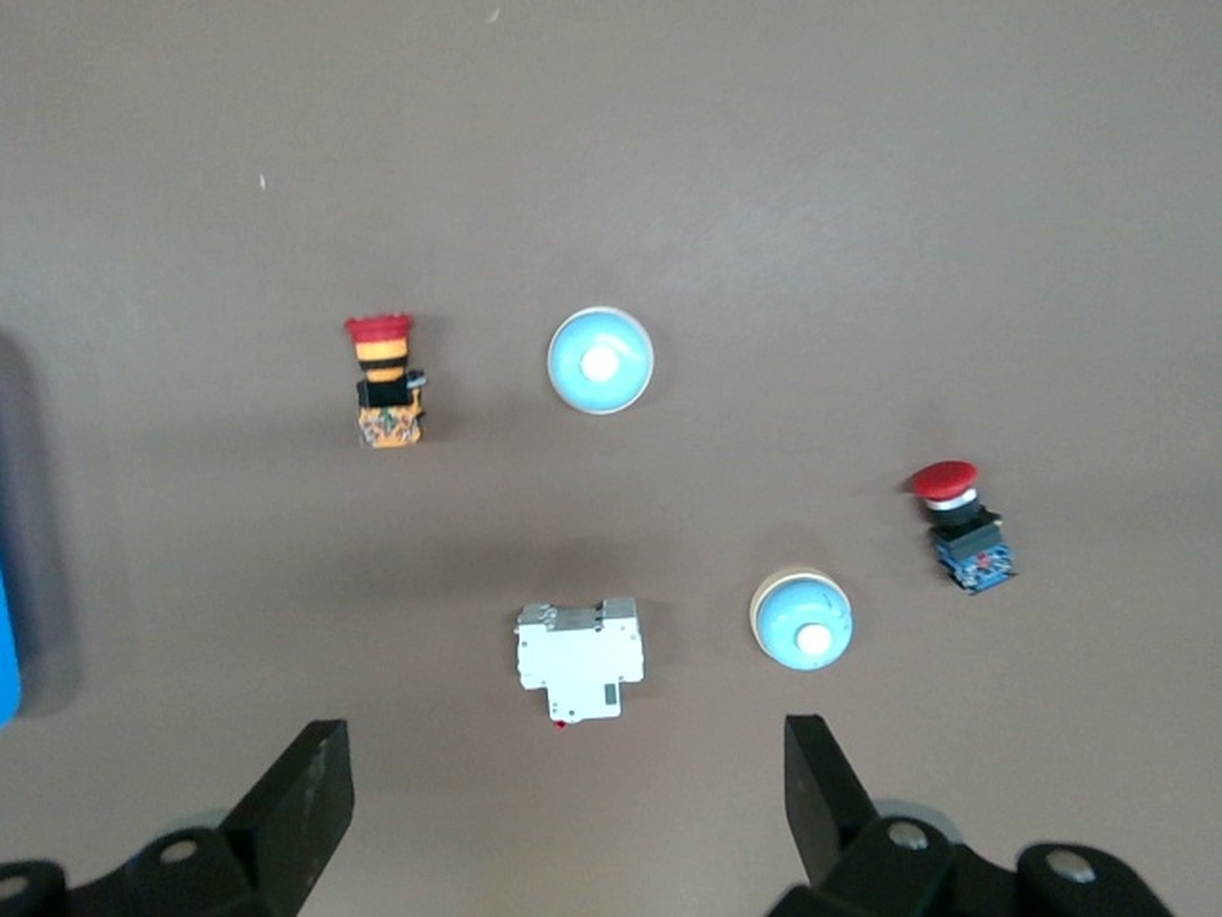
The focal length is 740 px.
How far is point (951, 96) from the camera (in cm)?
42.6
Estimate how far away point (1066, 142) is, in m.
0.430
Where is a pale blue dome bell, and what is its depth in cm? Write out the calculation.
Position in the image: (600, 354)
Edges: (562, 398), (638, 323)
Size in pixels = √((638 - 562)² + (398 - 323)²) = 107 px
Actual size ≈ 6.2 cm
Distance from the camera = focal length × actual size / size in pixels = 740 × 6.2 / 107 = 42.9 cm
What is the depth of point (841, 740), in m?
0.508
